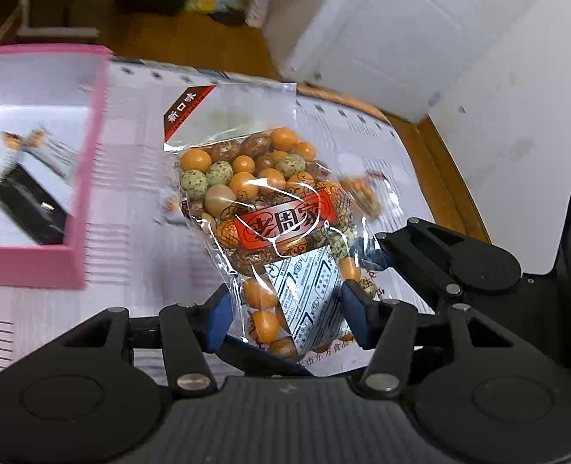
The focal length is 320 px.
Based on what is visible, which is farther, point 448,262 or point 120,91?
point 120,91

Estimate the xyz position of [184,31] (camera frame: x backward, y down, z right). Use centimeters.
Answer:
(-127.7, -95.4, -49.0)

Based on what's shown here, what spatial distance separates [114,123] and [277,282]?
15.44 inches

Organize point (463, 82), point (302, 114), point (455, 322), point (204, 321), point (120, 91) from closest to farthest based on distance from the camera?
point (455, 322), point (204, 321), point (120, 91), point (302, 114), point (463, 82)

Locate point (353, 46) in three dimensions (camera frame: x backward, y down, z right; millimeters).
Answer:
(-1308, -862, 319)

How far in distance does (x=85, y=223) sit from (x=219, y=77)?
1.275ft

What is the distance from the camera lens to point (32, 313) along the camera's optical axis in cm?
25.1

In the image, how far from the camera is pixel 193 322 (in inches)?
4.07

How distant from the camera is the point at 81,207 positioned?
0.262m

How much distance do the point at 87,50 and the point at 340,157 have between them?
46.1 centimetres

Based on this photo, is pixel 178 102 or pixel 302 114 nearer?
pixel 178 102

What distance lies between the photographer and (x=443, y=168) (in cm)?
174.5

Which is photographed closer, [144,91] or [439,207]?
[144,91]

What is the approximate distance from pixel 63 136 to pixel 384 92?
65.16 inches

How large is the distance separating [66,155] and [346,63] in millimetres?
1419

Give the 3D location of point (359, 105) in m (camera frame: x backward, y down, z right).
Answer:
(-0.726, -0.305, 0.180)

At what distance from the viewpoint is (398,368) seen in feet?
0.215

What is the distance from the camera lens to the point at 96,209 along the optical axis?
0.340m

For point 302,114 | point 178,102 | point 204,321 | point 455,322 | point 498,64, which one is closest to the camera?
point 455,322

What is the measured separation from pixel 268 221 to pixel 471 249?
0.368 feet

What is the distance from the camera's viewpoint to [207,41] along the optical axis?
132.1cm

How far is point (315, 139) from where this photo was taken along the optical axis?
57.4 centimetres

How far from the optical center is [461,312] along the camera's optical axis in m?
0.089
